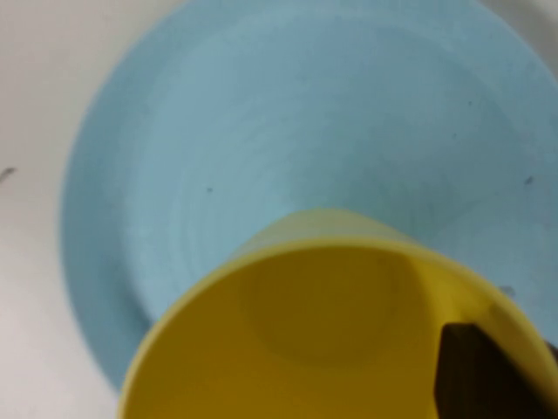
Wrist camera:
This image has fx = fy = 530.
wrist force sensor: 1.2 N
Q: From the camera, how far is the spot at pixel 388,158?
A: 20 centimeters
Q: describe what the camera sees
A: A yellow cup-like object is close to the camera, over a light blue round plate on a pale surface, with something dark at the lower right.
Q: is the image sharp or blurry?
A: It's fairly blurry and soft overall.
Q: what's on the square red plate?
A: The plate is round and light blue.
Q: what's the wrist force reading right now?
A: 1.2 N
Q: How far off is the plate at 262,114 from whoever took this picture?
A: 20 centimeters
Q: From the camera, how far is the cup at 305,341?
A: 21 centimeters
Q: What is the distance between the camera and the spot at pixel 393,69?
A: 19 centimeters
